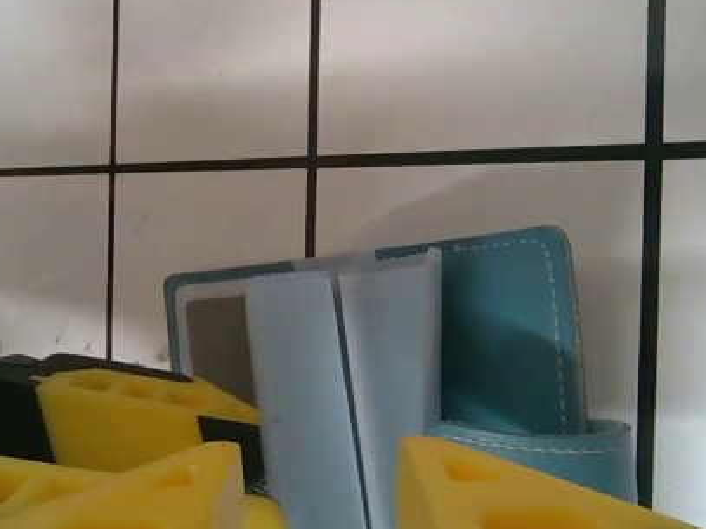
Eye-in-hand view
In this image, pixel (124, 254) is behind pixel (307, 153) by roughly fifty millimetres.
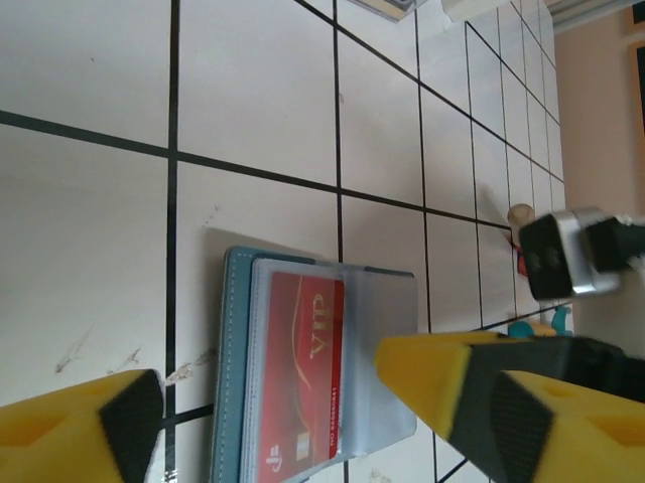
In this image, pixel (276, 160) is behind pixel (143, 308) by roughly fifty-two millimetres.
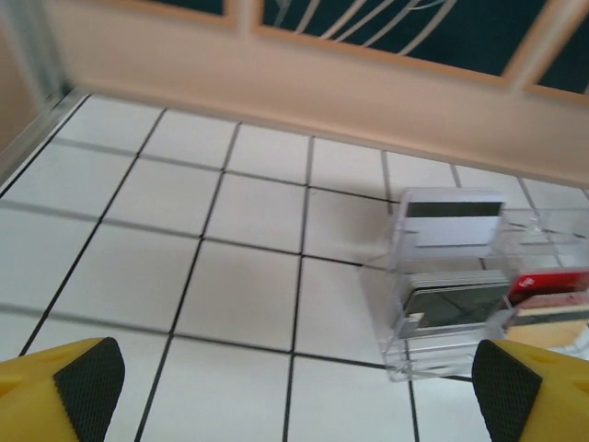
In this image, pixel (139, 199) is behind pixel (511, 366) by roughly two hundred ninety-seven millimetres.
